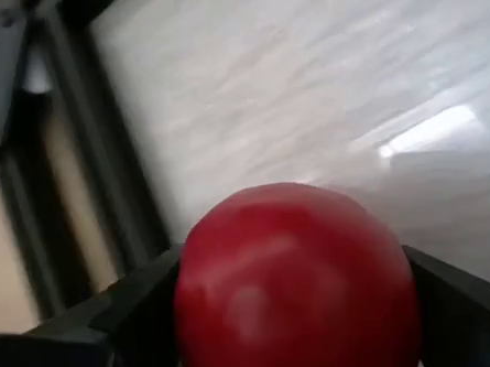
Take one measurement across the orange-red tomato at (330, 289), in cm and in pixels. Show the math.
True size ≈ 5.1 cm
Edge pixels: (176, 289), (414, 289)
Size in the image = 414 − 176 = 238 px
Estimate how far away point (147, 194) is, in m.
0.16
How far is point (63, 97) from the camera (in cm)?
16.6
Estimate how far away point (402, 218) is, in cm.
12.3
